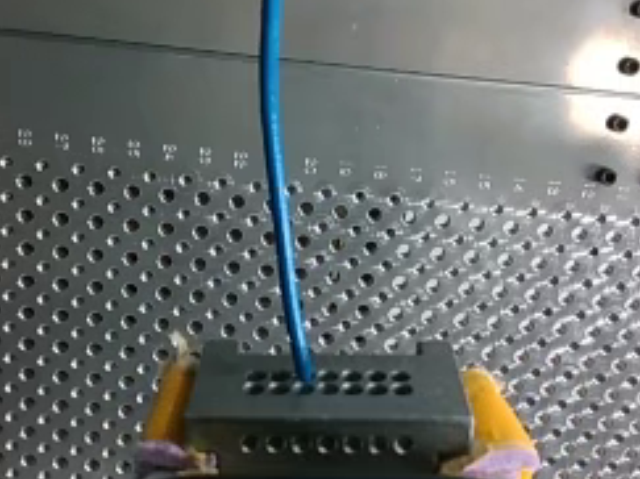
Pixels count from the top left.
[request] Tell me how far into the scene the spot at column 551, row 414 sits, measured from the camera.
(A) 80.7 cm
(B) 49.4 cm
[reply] B
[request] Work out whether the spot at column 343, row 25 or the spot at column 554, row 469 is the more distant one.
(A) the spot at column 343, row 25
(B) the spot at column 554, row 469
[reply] B
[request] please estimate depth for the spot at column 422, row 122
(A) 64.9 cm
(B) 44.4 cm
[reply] B
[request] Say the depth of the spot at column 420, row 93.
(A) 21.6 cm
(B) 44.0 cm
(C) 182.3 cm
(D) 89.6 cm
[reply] B
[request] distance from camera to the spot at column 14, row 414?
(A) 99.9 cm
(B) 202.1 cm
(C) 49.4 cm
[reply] C
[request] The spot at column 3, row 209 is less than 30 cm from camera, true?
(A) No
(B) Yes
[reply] A
